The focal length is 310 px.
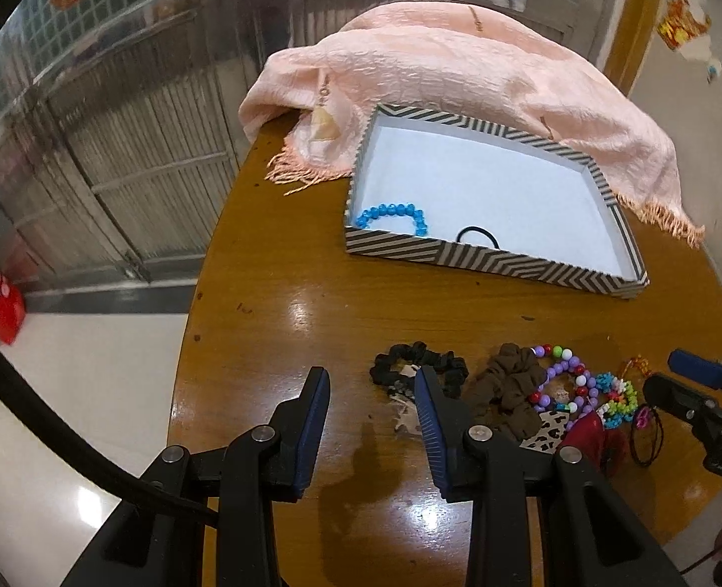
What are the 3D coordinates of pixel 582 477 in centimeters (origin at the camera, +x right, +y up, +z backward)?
(5.5, -4.6, -5.1)

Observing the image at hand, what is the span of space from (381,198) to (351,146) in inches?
3.85

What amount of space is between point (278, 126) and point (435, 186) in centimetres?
25.9

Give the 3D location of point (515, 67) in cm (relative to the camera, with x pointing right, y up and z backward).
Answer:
(24.2, 36.6, -34.5)

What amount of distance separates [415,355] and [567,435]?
0.139 meters

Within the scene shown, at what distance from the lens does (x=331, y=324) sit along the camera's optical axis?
0.239m

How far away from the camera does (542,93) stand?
339mm

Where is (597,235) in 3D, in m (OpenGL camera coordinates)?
(0.292, 0.074, -0.293)

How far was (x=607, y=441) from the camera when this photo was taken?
0.161 meters

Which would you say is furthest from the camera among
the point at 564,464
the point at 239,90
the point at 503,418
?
the point at 239,90

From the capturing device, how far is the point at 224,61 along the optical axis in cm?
49.5

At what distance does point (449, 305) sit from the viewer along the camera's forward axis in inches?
9.75

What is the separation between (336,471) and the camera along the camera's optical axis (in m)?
0.183

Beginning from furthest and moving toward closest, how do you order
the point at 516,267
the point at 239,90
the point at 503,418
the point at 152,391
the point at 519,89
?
1. the point at 152,391
2. the point at 239,90
3. the point at 519,89
4. the point at 516,267
5. the point at 503,418

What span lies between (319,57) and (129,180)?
0.834 meters

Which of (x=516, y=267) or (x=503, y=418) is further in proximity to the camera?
(x=516, y=267)

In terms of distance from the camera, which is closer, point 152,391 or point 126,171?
point 126,171

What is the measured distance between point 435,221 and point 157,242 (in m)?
1.150

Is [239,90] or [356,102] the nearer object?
[356,102]

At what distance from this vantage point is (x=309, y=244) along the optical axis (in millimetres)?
280

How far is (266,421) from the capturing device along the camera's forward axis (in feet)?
0.656

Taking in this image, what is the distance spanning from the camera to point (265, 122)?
0.407 metres

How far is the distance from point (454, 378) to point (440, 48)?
407mm
